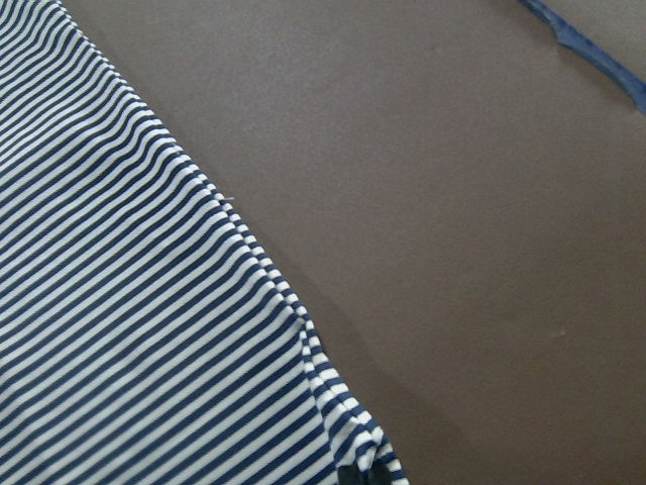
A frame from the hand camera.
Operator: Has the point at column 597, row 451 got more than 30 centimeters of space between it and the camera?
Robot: No.
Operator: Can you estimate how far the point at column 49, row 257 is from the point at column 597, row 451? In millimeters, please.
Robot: I'd say 230 millimeters.
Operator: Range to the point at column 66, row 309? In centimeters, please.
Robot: The depth is 20.1 centimeters.
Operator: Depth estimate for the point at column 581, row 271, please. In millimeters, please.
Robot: I'd say 171 millimeters.
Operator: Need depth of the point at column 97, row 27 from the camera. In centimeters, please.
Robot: I'd estimate 24.4 centimeters.
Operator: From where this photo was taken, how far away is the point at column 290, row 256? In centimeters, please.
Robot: Close to 19.2 centimeters.
